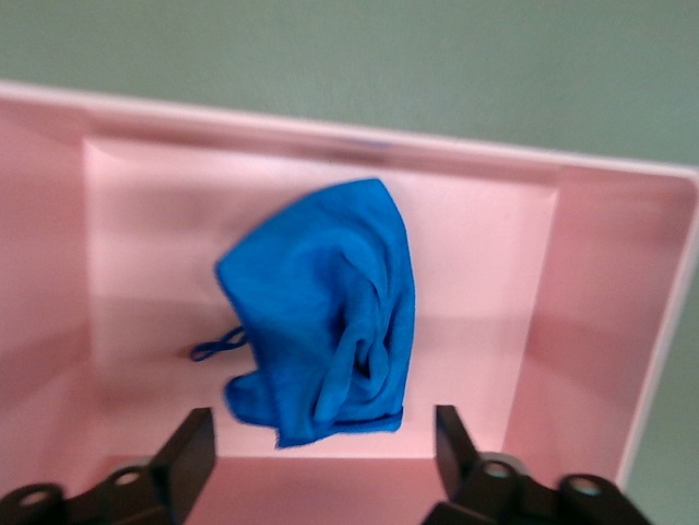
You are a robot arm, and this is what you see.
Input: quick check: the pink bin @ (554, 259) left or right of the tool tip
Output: right
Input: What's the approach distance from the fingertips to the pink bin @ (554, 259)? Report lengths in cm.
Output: 13
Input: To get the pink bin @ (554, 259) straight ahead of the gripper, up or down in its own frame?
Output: up
